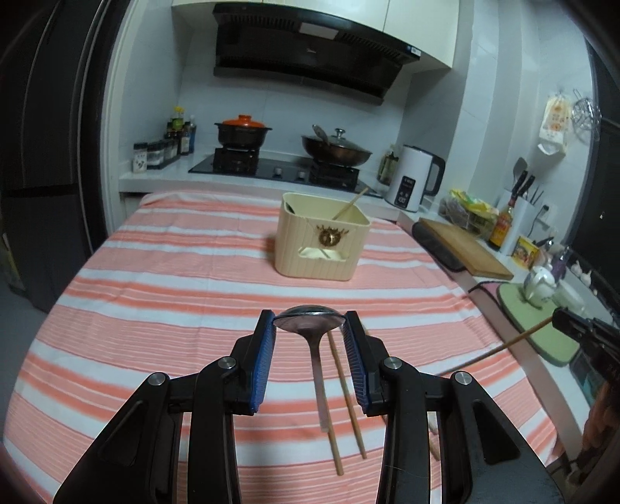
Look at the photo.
farther one between the white kettle at column 407, row 189 and the cream utensil box at column 315, row 245: The white kettle
breadth of the cream utensil box at column 315, row 245: 160 mm
viewer distance to the black hob at column 233, row 163: 877 mm
